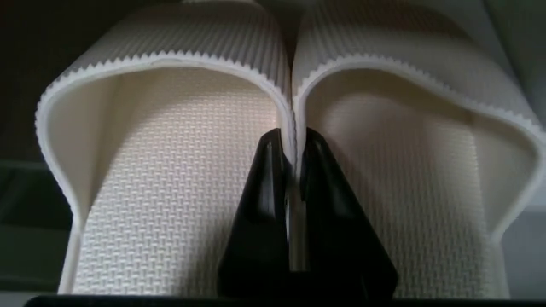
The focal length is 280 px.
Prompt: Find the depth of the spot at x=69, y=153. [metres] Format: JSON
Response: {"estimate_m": 0.134}

